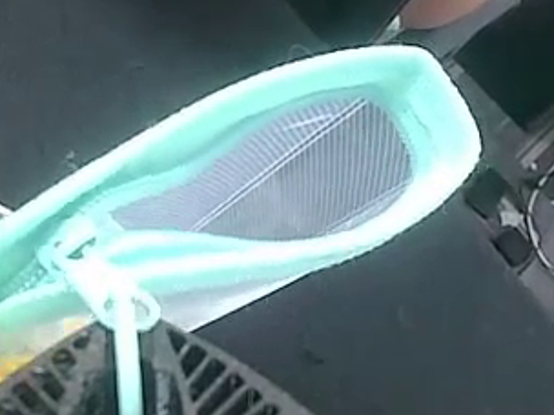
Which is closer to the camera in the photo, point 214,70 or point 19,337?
point 19,337

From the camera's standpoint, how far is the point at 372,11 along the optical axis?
67.8cm

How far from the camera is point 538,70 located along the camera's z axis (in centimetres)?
187.1

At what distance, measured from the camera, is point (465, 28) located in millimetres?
870

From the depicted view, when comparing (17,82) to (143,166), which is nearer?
(143,166)

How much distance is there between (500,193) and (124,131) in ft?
4.752

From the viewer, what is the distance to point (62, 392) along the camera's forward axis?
109 millimetres

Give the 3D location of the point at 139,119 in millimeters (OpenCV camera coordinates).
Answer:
(-72, -46, 428)

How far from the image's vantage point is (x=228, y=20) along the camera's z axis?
49.5 centimetres

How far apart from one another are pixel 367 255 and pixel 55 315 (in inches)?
12.36

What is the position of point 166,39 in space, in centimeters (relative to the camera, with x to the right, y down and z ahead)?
(-6.2, -9.5, 46.4)

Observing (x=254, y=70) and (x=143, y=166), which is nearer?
(x=143, y=166)

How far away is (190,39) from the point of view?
473 mm

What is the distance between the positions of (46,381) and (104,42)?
354mm

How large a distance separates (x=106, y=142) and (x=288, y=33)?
0.518 ft

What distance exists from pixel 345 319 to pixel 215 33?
0.607 feet

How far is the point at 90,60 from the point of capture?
0.431 m

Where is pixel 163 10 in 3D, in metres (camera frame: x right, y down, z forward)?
(-0.065, -0.113, 0.474)

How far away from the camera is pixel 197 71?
464mm

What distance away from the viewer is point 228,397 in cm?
11.1

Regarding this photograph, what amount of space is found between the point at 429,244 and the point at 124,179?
13.45 inches
